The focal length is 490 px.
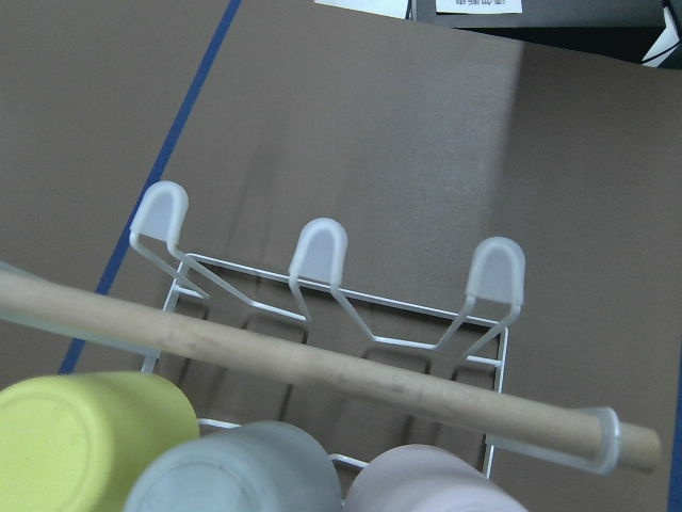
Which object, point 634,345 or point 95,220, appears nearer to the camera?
point 634,345

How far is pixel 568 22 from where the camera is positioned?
0.452 metres

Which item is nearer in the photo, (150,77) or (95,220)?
(95,220)

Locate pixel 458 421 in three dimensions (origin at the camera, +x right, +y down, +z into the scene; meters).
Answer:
(0.037, 0.053, 0.155)

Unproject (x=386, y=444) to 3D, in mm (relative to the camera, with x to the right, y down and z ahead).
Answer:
(28, 121, 314)

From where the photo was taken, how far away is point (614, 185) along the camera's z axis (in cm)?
36.3

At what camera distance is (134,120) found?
404 mm

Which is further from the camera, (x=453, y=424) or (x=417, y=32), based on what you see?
(x=417, y=32)

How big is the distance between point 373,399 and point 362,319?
0.178 metres

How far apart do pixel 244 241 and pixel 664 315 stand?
11.64 inches

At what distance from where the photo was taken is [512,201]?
36.3cm

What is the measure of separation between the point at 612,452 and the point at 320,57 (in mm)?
363

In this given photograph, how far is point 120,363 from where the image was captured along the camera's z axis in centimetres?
34.1

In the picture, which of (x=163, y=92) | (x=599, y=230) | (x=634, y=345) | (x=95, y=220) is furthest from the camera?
(x=163, y=92)

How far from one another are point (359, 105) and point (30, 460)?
12.62 inches

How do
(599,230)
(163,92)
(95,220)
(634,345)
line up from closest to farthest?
(634,345) < (599,230) < (95,220) < (163,92)

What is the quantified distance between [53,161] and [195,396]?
22.6 cm

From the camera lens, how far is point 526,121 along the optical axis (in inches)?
15.09

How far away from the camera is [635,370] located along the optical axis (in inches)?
12.63

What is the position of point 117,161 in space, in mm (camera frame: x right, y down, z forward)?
(-179, -74, 392)

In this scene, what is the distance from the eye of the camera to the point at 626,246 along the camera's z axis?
348 millimetres

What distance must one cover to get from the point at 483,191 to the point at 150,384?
0.854 ft

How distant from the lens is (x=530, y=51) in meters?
0.403
